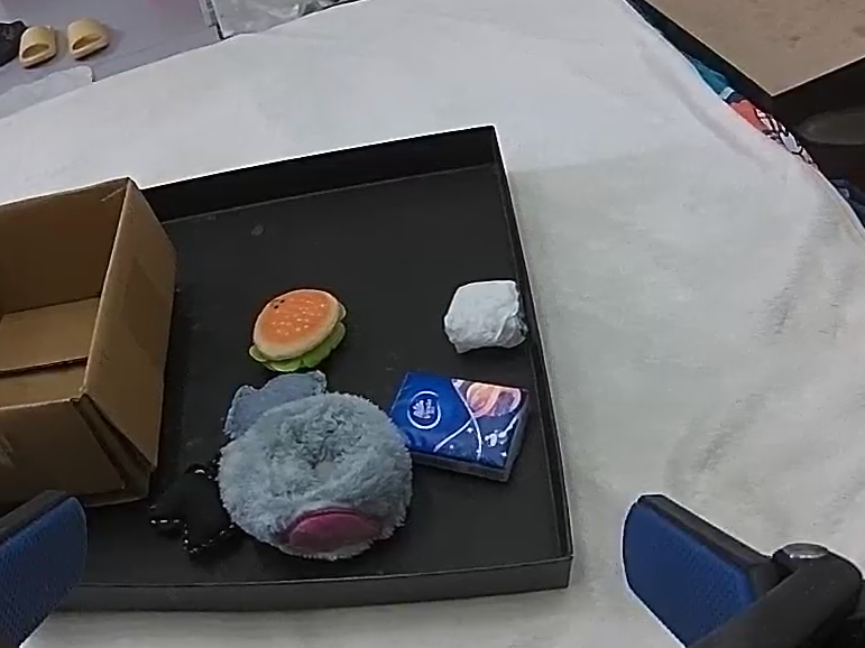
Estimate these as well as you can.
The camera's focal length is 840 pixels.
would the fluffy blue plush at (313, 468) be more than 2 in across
Yes
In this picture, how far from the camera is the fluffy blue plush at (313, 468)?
It's roughly 16.5 in from the lens.
